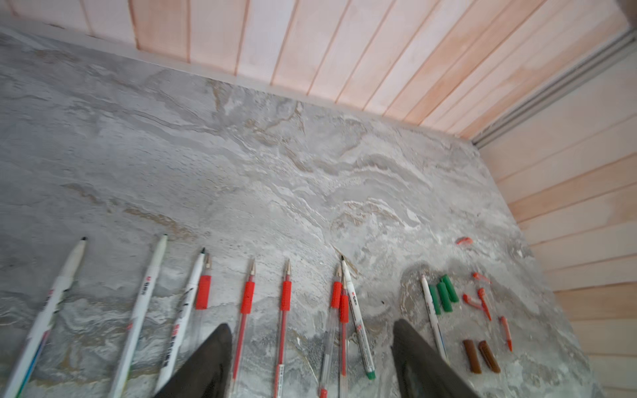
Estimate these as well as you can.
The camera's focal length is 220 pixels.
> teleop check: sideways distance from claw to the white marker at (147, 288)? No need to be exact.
15 cm to the left
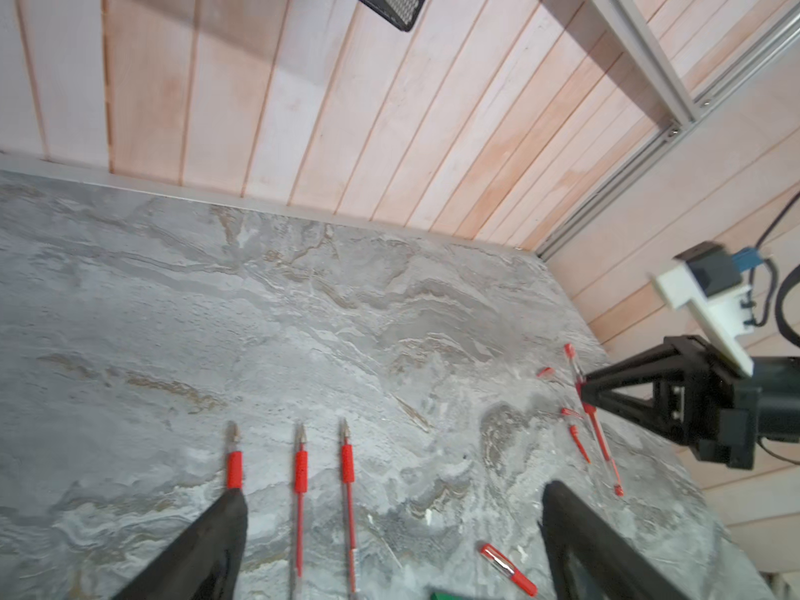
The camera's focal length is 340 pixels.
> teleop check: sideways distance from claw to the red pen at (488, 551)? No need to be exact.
9 cm to the right
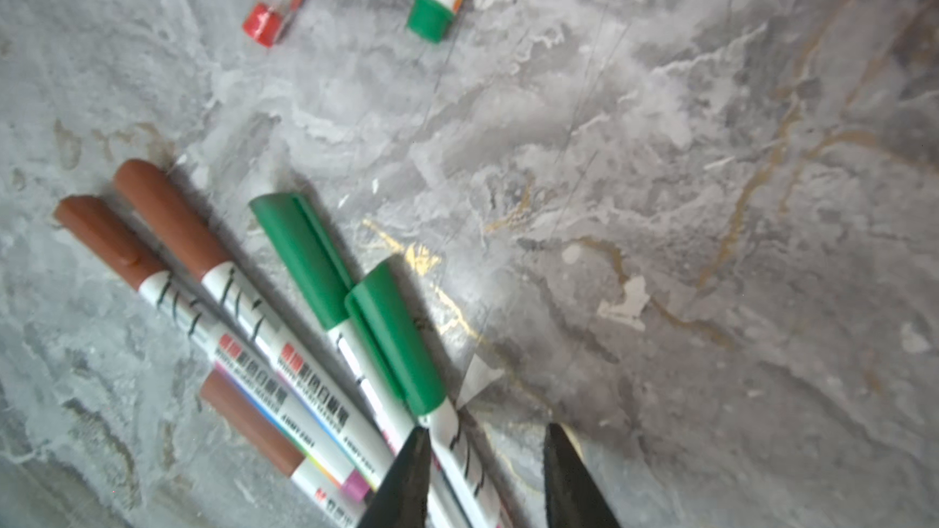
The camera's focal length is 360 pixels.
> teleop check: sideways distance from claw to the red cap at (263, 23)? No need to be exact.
6 cm to the left
